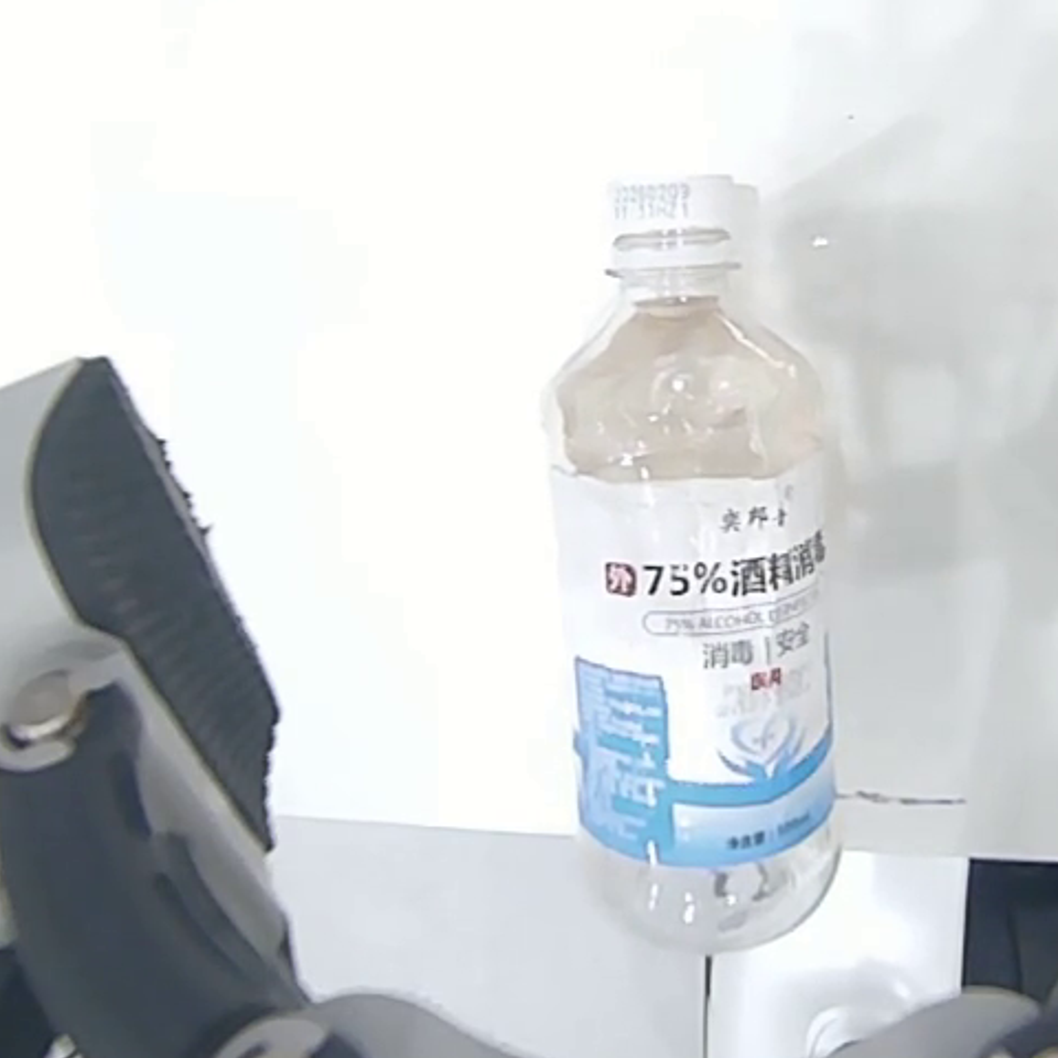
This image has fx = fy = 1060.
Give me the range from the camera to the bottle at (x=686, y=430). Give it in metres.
0.228 m

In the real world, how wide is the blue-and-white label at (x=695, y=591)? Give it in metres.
0.058 m

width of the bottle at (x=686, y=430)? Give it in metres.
0.060 m

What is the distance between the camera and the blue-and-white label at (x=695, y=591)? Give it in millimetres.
228 mm

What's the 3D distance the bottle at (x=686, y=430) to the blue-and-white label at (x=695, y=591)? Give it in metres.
0.035 m

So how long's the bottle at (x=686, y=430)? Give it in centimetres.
17.7 cm

